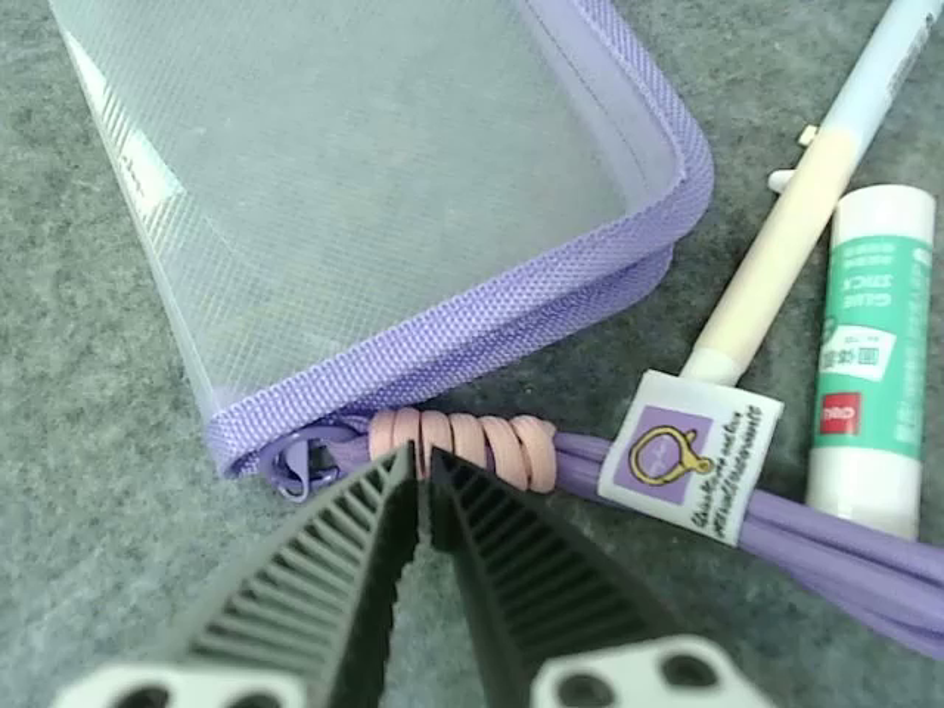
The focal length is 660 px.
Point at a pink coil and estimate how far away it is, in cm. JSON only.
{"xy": [465, 444], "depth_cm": 14.6}
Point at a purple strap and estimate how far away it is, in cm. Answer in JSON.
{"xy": [841, 553], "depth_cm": 12.5}
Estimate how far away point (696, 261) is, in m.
0.166
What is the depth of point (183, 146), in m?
0.182
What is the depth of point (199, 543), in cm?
15.4
